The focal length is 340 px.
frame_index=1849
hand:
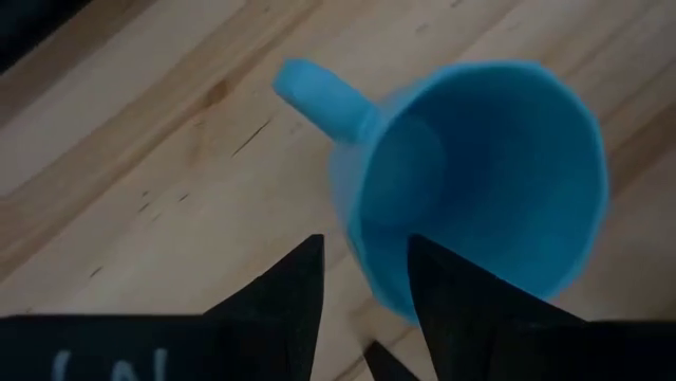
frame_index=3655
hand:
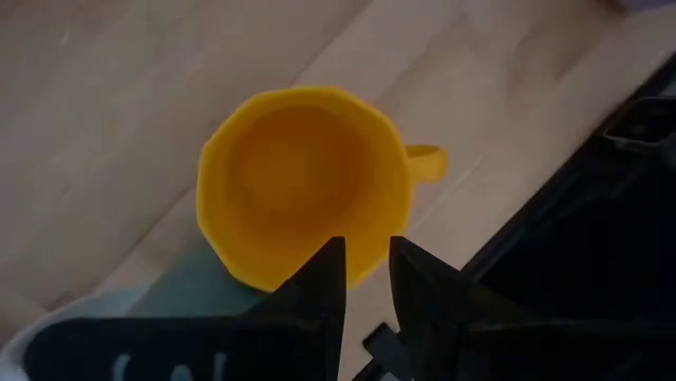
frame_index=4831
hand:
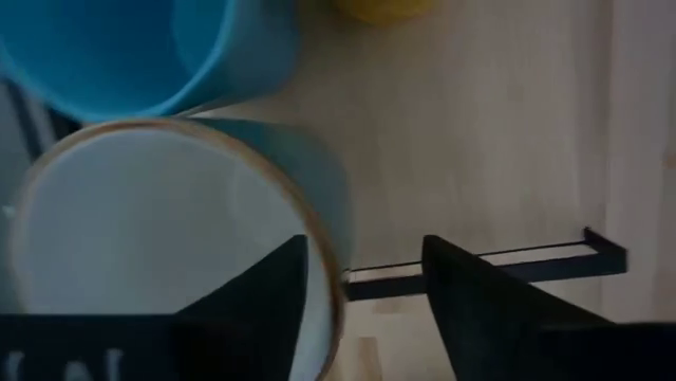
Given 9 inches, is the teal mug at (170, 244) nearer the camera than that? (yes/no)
Yes
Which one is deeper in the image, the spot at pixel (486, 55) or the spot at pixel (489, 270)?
The spot at pixel (486, 55)
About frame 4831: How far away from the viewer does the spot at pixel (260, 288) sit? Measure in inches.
2.8 inches
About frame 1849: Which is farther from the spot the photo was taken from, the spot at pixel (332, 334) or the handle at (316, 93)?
The spot at pixel (332, 334)
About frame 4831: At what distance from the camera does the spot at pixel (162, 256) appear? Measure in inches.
4.6 inches
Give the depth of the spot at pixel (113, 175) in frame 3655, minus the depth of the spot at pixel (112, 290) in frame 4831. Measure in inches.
3.6 inches
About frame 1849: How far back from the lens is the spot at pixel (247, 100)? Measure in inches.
6.8 inches
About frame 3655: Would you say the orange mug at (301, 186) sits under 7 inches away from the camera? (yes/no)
No
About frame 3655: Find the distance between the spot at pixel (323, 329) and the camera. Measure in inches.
2.3 inches
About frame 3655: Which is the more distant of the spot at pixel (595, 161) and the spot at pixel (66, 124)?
The spot at pixel (595, 161)
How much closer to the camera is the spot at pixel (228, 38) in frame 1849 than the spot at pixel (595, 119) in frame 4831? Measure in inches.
5.4 inches
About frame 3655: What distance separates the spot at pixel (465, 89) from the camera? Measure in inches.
9.7 inches
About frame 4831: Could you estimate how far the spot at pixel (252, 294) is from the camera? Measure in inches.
2.7 inches
